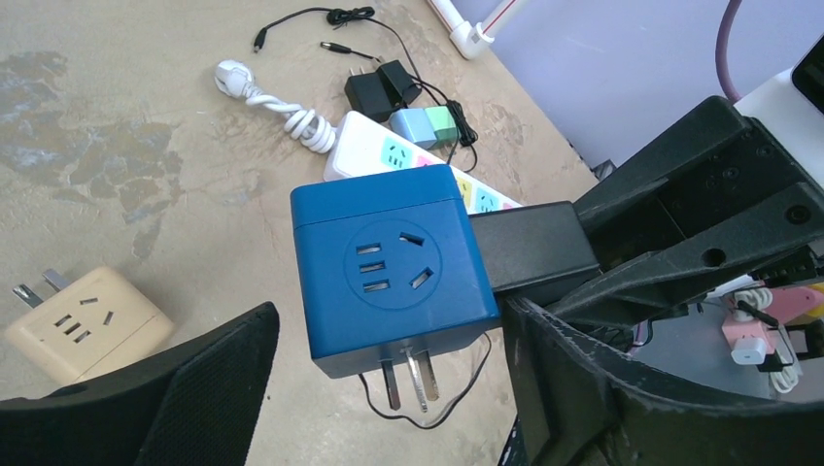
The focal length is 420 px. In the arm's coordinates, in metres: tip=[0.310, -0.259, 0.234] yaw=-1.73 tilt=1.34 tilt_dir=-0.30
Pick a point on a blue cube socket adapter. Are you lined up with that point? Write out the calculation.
Blue cube socket adapter: at (398, 301)
Going straight down, the gripper lands at: (396, 305)
Gap right in the picture ≈ -0.010 m
Gap up in the picture ≈ -0.006 m
Picture right, in the arm's axes = (cos(yaw), sin(yaw)) = (cos(-1.73), sin(-1.73)) = (-0.159, -0.987)
Picture up, in the arm's axes = (-sin(yaw), cos(yaw)) = (0.987, -0.159)
Move = gap right × picture right + gap up × picture up = -0.010 × (-0.159, -0.987) + (-0.006) × (0.987, -0.159) = (-0.004, 0.011) m
Goal = tip + move = (0.310, -0.259) + (-0.004, 0.011) = (0.306, -0.248) m
Length of the move = √((-0.004)² + 0.011²) = 0.012 m
Lined up (within 0.02 m)? 0.012 < 0.02, so yes
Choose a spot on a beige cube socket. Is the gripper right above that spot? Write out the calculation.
Beige cube socket: at (95, 327)
Going straight down, the gripper lands at: (396, 305)
Gap right in the picture ≈ -0.101 m
Gap up in the picture ≈ 0.011 m (measured in the arm's xy plane; from this camera angle, the point appears below the landing spot)
Picture right, in the arm's axes = (cos(yaw), sin(yaw)) = (cos(-1.73), sin(-1.73)) = (-0.159, -0.987)
Picture up, in the arm's axes = (-sin(yaw), cos(yaw)) = (0.987, -0.159)
Move = gap right × picture right + gap up × picture up = -0.101 × (-0.159, -0.987) + 0.011 × (0.987, -0.159) = (0.027, 0.098) m
Goal = tip + move = (0.310, -0.259) + (0.027, 0.098) = (0.337, -0.161) m
Length of the move = √(0.027² + 0.098²) = 0.102 m
Lined up (within 0.02 m)? 0.102 ≥ 0.02, so no
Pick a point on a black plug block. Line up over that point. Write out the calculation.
Black plug block: at (401, 89)
Going straight down, the gripper lands at: (396, 305)
Gap right in the picture ≈ 0.103 m
Gap up in the picture ≈ 0.319 m
Picture right, in the arm's axes = (cos(yaw), sin(yaw)) = (cos(-1.73), sin(-1.73)) = (-0.159, -0.987)
Picture up, in the arm's axes = (-sin(yaw), cos(yaw)) = (0.987, -0.159)
Move = gap right × picture right + gap up × picture up = 0.103 × (-0.159, -0.987) + 0.319 × (0.987, -0.159) = (0.298, -0.152) m
Goal = tip + move = (0.310, -0.259) + (0.298, -0.152) = (0.608, -0.411) m
Length of the move = √(0.298² + (-0.152)²) = 0.335 m
Lined up before moving (within 0.02 m)? 0.335 ≥ 0.02, so no
